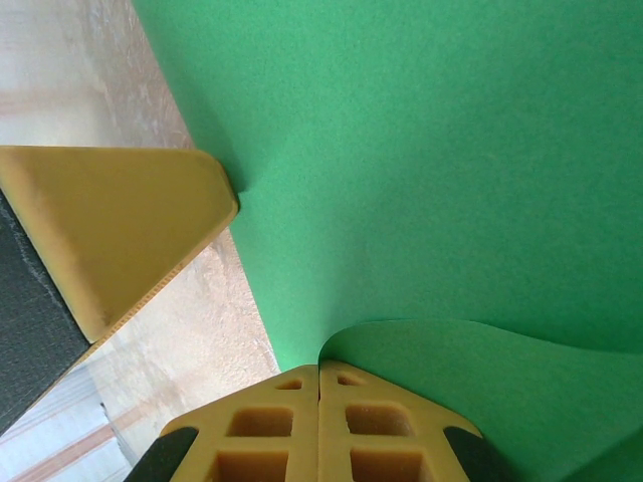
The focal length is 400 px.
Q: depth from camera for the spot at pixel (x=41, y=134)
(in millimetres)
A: approx. 238 mm
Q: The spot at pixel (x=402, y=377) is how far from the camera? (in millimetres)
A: approx. 83 mm
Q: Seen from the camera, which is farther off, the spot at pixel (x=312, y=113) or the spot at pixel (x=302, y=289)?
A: the spot at pixel (x=302, y=289)
